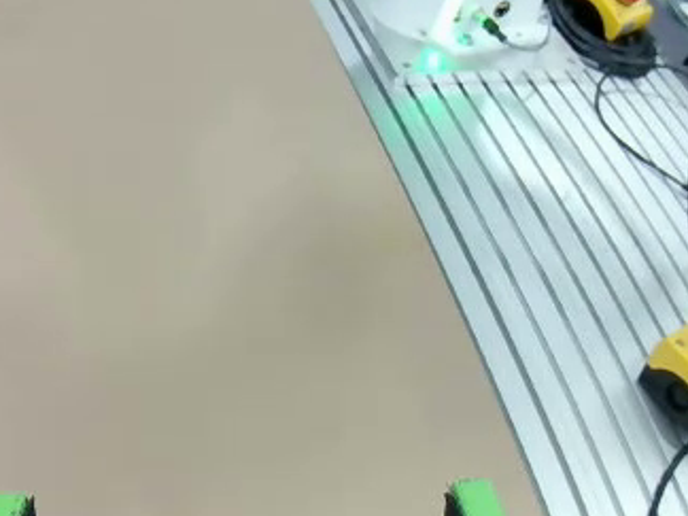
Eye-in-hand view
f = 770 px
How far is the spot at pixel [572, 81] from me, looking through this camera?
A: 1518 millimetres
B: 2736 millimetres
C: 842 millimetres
C
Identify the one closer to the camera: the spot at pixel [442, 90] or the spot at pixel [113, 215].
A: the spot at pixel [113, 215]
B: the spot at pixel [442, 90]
A
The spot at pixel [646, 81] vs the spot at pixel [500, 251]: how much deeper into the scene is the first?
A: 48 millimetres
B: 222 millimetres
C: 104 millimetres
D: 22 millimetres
B
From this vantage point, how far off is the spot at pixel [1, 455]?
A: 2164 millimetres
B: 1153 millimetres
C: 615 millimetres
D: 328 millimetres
D
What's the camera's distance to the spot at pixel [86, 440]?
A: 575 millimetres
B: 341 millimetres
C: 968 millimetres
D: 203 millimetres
B
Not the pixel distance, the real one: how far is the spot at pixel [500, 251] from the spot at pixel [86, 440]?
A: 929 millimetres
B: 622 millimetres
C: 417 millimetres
C
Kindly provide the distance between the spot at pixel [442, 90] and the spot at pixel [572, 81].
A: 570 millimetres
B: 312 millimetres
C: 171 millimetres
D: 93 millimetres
C
